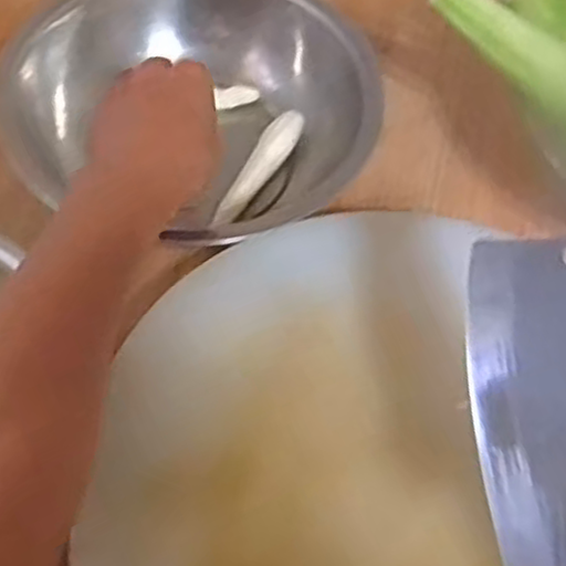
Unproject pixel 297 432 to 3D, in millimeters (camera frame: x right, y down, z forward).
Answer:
(8, 94, 470)

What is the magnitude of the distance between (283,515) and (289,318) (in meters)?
0.123

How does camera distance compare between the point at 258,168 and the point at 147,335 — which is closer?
the point at 147,335

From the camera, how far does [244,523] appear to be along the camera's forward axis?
440mm

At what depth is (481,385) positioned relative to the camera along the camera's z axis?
408 millimetres

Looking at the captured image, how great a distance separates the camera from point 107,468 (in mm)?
424

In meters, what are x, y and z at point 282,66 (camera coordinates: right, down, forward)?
(-0.003, -0.169, 0.600)

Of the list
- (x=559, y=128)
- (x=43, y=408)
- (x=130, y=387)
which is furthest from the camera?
(x=559, y=128)

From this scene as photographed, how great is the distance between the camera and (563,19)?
0.562 meters

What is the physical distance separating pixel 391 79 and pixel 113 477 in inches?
16.87

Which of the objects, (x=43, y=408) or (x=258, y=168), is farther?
(x=258, y=168)

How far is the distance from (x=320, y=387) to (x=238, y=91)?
0.287m

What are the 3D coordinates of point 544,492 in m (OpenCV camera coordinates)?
(0.126, 0.103, 0.381)

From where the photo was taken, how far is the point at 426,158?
640mm

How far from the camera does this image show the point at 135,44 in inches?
22.69

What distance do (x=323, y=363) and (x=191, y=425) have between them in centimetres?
9.5

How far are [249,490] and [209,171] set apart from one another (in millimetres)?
190

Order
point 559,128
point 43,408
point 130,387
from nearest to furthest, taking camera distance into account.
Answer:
point 43,408
point 130,387
point 559,128

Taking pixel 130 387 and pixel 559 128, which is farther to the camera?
pixel 559 128

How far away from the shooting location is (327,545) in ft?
1.462

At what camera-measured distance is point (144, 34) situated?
1.909ft

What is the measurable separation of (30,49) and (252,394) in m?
0.311

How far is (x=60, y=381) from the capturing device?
305 millimetres
